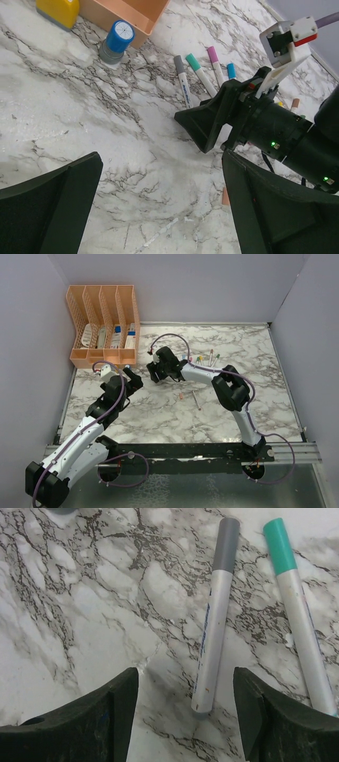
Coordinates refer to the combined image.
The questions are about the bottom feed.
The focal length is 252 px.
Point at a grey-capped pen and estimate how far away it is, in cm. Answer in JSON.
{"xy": [212, 627], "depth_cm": 15.4}
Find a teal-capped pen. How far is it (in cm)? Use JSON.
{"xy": [298, 621], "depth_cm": 14.5}
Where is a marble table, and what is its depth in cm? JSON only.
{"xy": [88, 614], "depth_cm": 16.9}
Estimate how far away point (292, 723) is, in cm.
6.6
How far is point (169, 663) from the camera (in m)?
0.165
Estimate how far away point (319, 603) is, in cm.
15.0
